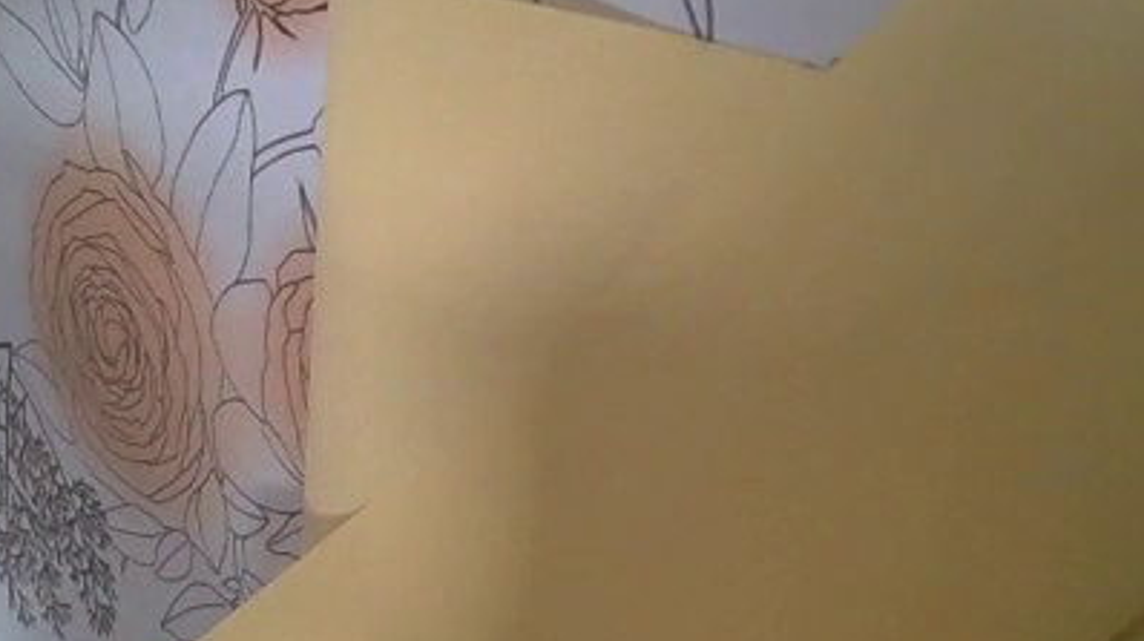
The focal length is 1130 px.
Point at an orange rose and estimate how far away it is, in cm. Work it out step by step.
Pixel: (119, 283)
Opposite edges: (101, 171), (148, 498)
Apparent size = sqrt((148 - 101)^2 + (498 - 171)^2) = 330 px
Physical size: about 3.8 cm
Distance = focal length * physical size / apparent size = 1130 * 3.8 / 330 = 13.0 cm
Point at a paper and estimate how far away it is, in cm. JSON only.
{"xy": [777, 412], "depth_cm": 6.9}
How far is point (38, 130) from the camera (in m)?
0.13
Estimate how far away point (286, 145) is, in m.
0.10
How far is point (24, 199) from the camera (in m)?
0.13
